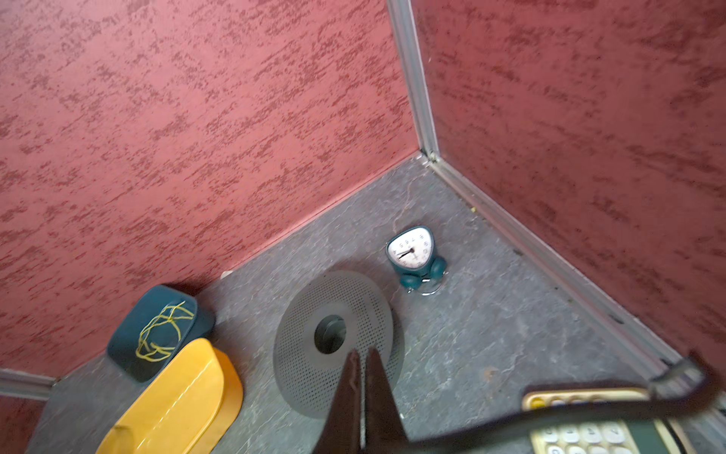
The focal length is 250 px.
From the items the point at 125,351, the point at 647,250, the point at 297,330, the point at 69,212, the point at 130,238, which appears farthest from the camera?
the point at 125,351

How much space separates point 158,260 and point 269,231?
257 millimetres

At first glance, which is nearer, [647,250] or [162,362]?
[647,250]

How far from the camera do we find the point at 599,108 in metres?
0.255

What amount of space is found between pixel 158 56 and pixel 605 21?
55.6cm

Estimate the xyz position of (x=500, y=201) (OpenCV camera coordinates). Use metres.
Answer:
(0.288, -0.037, 0.519)

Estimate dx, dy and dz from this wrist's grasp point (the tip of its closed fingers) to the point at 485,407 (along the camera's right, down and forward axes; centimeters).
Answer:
(16.2, 17.0, 22.8)

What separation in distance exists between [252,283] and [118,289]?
321mm

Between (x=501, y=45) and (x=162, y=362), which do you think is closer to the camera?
(x=501, y=45)

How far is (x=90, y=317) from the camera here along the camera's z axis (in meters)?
0.631

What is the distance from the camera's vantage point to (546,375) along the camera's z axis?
31.8cm

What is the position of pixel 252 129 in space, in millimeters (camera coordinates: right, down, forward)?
(-212, -168, 507)

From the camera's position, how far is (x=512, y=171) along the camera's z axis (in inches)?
17.06

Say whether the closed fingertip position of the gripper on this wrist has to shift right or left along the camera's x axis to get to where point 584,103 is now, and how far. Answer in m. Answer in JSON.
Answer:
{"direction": "right", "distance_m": 0.237}

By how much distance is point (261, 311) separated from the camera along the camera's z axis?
0.551 meters

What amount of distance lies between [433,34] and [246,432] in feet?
2.291

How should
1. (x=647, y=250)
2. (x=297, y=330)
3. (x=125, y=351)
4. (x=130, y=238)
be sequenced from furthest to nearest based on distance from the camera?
(x=125, y=351)
(x=130, y=238)
(x=297, y=330)
(x=647, y=250)

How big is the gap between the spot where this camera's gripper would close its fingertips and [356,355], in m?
0.004

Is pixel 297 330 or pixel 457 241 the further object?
pixel 457 241

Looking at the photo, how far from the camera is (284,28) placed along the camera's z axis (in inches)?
17.12

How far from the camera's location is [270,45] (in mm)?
441

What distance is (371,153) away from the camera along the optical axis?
0.643 meters

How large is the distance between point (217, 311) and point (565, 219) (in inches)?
27.74

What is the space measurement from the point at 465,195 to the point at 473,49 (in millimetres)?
251

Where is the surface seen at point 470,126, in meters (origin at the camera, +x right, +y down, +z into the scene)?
(0.212, -0.166, 0.483)

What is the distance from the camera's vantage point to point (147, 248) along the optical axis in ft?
1.889

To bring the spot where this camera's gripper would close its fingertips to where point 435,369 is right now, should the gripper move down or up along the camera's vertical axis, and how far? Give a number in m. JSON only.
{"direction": "down", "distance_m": 0.150}
